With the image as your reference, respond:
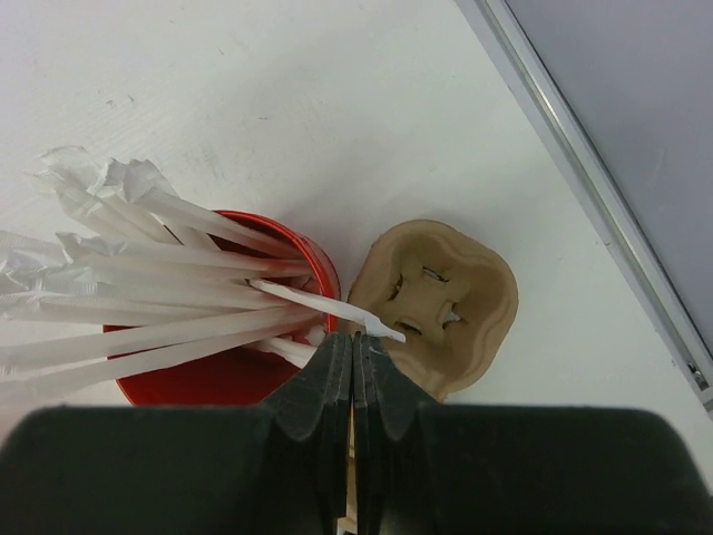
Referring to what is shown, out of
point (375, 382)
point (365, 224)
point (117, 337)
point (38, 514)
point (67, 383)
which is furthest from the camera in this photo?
point (365, 224)

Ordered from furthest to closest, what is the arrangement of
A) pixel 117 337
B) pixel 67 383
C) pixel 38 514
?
pixel 117 337 > pixel 67 383 > pixel 38 514

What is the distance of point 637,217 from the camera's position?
390 millimetres

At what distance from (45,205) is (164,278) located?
24.1cm

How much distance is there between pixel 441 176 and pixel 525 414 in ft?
1.09

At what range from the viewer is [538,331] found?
353 mm

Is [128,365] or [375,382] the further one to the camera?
[128,365]

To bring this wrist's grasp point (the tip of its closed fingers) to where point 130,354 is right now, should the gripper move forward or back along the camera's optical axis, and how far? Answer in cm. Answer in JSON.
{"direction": "forward", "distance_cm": 4.6}

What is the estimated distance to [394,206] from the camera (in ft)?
1.15

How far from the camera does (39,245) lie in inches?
5.22

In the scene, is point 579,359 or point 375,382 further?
point 579,359

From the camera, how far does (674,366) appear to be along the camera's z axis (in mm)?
358

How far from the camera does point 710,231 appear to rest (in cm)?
32.8

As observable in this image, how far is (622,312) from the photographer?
356 mm

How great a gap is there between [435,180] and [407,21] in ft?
0.42

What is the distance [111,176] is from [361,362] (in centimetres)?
9.5

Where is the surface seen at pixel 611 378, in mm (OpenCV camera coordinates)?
(210, 92, 356)

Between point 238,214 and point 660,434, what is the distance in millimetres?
183

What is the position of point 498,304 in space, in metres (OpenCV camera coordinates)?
(0.097, 0.026, 0.295)

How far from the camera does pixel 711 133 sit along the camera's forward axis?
0.934 ft

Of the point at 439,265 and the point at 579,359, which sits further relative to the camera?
the point at 579,359

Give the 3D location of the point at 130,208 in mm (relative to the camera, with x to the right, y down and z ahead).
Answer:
(-81, -21, 159)

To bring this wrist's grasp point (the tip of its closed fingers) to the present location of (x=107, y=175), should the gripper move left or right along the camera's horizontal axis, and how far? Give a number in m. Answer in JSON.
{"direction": "left", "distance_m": 0.072}

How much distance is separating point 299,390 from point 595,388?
34.7cm

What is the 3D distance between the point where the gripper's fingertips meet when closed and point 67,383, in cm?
11.3

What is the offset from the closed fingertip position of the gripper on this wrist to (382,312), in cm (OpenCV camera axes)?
(2.4, 1.5, 17.4)

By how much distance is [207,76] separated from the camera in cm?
34.5
